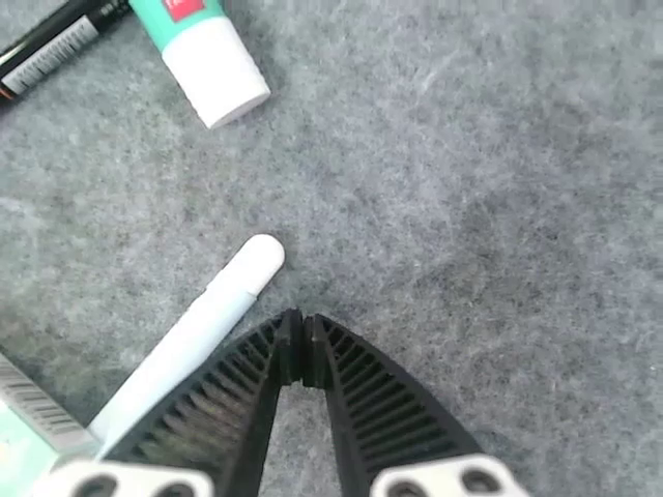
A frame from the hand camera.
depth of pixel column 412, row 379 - 10.0 centimetres
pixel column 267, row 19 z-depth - 15.0 centimetres
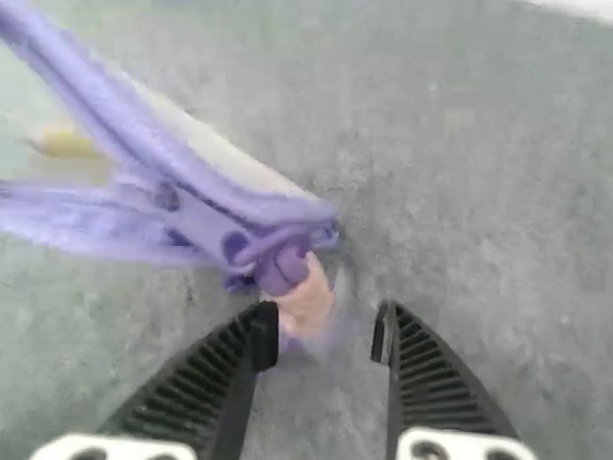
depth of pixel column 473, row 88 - 32.9 centimetres
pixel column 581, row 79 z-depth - 32.7 centimetres
